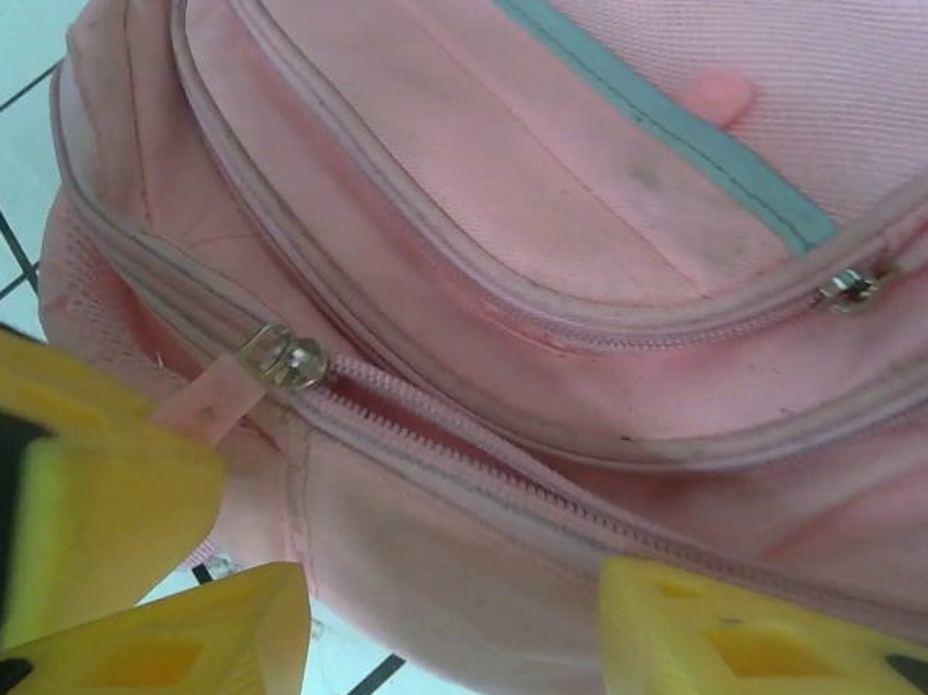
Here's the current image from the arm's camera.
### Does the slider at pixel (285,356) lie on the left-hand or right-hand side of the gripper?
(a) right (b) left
(b) left

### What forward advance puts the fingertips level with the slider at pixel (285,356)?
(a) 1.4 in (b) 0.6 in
(a) 1.4 in

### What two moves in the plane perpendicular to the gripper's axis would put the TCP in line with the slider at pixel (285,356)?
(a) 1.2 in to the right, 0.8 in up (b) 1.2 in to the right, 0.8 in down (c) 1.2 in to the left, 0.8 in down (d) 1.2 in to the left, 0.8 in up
(d) 1.2 in to the left, 0.8 in up

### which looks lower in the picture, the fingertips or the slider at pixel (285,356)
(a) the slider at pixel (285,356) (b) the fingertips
(b) the fingertips

